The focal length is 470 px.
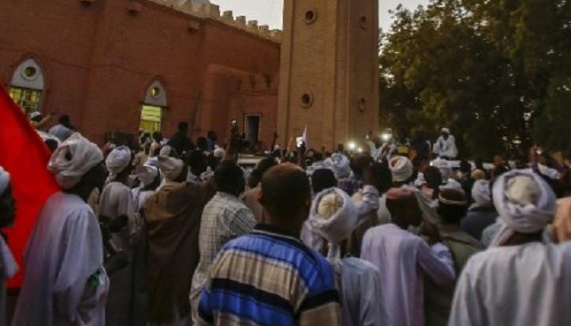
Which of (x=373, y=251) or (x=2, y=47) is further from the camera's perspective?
(x=2, y=47)

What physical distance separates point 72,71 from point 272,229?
24.1 metres

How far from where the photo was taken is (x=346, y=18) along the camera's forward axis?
2277cm

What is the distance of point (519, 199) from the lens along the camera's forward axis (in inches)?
88.3

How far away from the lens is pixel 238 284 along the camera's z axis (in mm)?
2080

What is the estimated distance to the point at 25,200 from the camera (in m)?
3.19

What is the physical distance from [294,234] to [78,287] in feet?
4.89

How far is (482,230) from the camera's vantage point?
4.55 m

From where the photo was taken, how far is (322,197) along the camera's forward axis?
2.58 meters

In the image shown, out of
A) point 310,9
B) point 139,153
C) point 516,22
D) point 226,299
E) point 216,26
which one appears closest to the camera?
point 226,299

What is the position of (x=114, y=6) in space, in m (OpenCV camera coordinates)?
(-8.61, -7.88, 23.92)

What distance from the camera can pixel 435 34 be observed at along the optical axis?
80.2 ft

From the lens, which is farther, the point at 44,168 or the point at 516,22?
the point at 516,22

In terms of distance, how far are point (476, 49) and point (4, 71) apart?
22.3 metres

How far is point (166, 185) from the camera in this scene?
4774mm

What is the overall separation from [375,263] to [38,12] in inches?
915

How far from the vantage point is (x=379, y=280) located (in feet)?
8.07

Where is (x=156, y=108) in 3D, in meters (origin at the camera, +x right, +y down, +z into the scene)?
(-7.17, -3.04, 26.28)

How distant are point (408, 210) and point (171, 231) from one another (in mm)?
2406

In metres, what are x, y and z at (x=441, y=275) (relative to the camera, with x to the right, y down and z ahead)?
(1.04, 0.75, 3.13)

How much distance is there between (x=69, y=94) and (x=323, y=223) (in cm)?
2365

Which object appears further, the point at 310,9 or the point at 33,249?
the point at 310,9

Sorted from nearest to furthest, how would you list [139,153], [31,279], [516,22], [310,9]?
[31,279]
[139,153]
[516,22]
[310,9]
